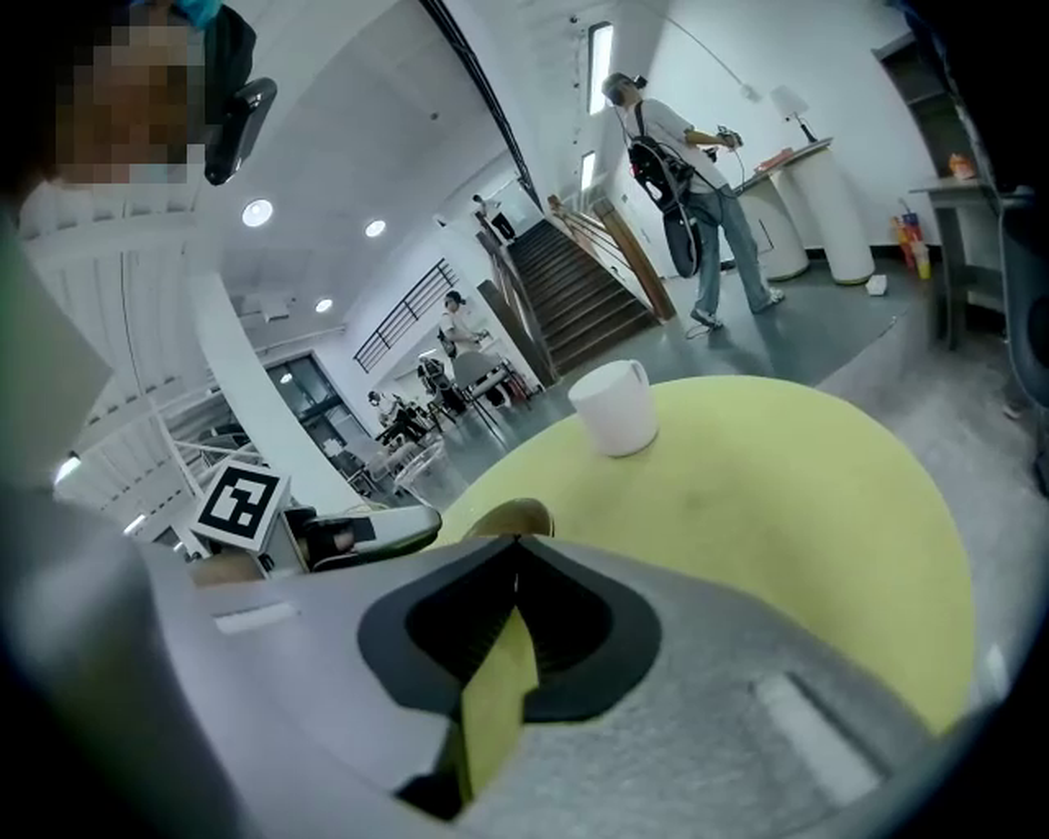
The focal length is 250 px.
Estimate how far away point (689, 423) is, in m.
0.252
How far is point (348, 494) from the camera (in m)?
1.308
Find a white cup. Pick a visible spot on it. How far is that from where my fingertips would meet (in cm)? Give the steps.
Where the fingertips would meet: at (504, 531), depth ≈ 10.7 cm
White cup: at (615, 405), depth ≈ 25.3 cm
Ahead = object depth − fingertip depth = 25.3 − 10.7 = 14.6 cm
Right of the fingertips ≈ 10.9 cm
Down from the fingertips ≈ -6.3 cm
Total distance = √(ahead² + right² + down²) = √(14.6² + 10.9² + (-6.3)²) = 19.3 cm
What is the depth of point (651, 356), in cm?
165.3
